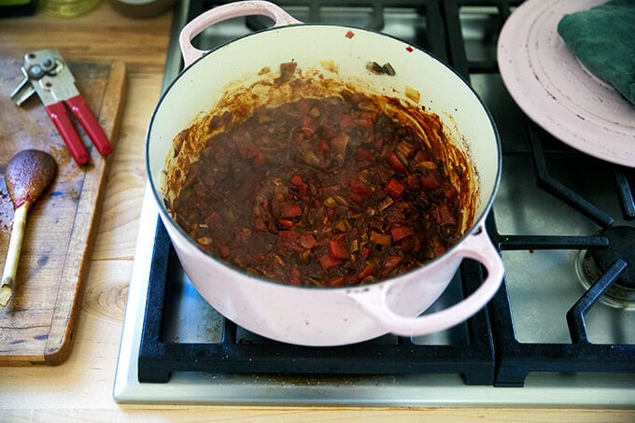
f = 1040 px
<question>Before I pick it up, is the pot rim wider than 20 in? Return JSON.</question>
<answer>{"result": false}</answer>
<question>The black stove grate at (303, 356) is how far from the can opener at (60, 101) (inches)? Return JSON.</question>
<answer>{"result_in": 14.9}</answer>
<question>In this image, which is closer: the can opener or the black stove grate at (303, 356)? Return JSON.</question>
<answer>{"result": "black stove grate"}</answer>
